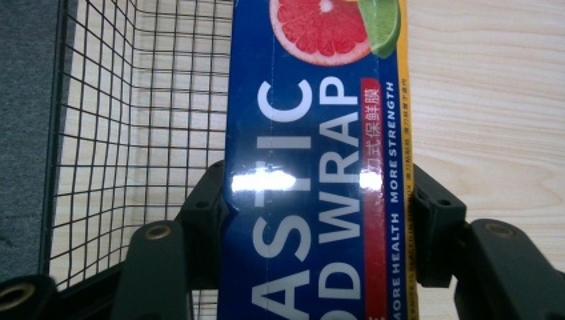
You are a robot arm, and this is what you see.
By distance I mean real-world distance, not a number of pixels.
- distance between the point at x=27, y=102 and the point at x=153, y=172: 93.1 centimetres
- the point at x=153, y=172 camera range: 19.7 centimetres
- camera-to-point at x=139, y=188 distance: 19.5 centimetres
